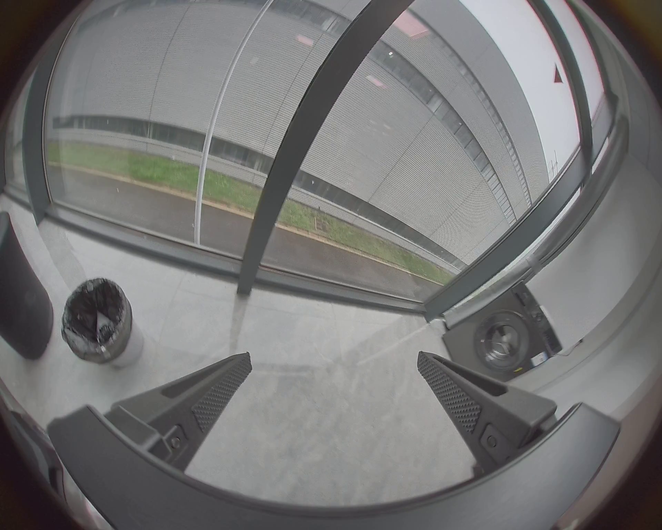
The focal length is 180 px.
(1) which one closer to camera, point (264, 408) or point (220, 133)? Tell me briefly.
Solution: Closer: point (220, 133)
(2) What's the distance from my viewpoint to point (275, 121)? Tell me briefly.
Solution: Somewhere near 17.8 inches.
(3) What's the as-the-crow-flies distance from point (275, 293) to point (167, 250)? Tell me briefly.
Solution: The distance is about 22.6 inches.
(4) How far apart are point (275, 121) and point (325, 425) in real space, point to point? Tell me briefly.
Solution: Just about 43.5 inches.
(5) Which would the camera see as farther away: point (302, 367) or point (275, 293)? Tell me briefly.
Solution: Point (275, 293) sits farther back.
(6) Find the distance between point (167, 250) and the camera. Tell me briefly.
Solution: It's 25.8 inches away.
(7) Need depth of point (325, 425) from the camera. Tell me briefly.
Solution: Roughly 22.7 inches.
